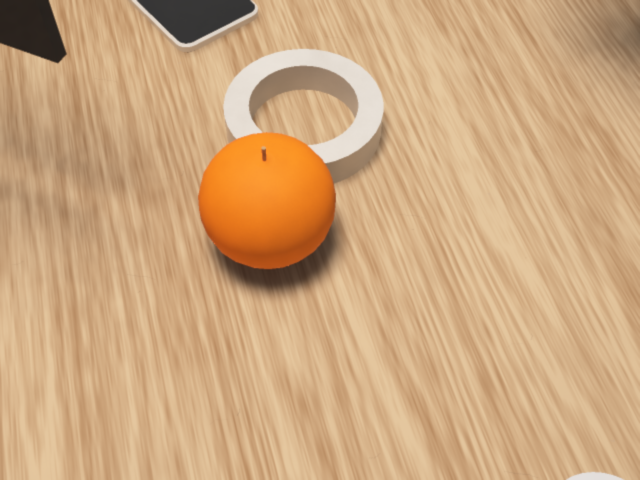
**Could you estimate how far the surface at (x=272, y=259) is from the camera?**
Around 0.464 meters.

**how far away is the surface at (x=140, y=127) from the camera in this shot**
Around 0.570 meters.

**am i right that the surface at (x=556, y=90) is further from camera than the surface at (x=414, y=399)
True or false?**
True.

